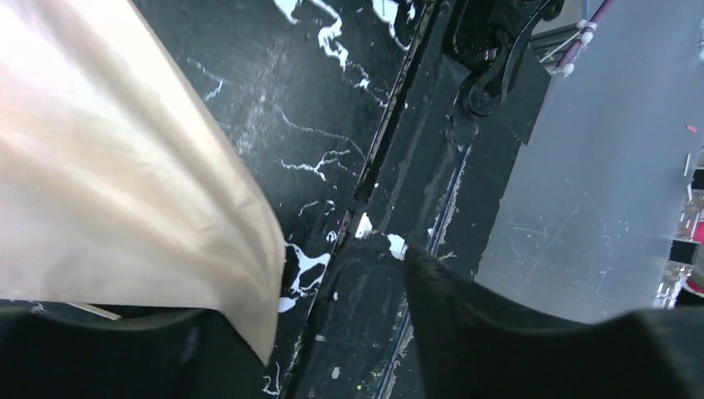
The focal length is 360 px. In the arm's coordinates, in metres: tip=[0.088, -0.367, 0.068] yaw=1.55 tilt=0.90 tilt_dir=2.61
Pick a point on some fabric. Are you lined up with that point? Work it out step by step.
Fabric: at (140, 226)
Going straight down, the gripper lands at: (289, 225)
Gap right in the picture ≈ -0.070 m
Gap up in the picture ≈ 0.008 m
Picture right, in the arm's axes = (cos(yaw), sin(yaw)) = (cos(1.55), sin(1.55)) = (0.021, 1.000)
Picture up, in the arm's axes = (-sin(yaw), cos(yaw)) = (-1.000, 0.021)
Move = gap right × picture right + gap up × picture up = -0.070 × (0.021, 1.000) + 0.008 × (-1.000, 0.021) = (-0.009, -0.070) m
Goal = tip + move = (0.088, -0.367) + (-0.009, -0.070) = (0.079, -0.437) m
Length of the move = √((-0.009)² + (-0.070)²) = 0.071 m
Lined up (within 0.02 m)? 0.071 ≥ 0.02, so no
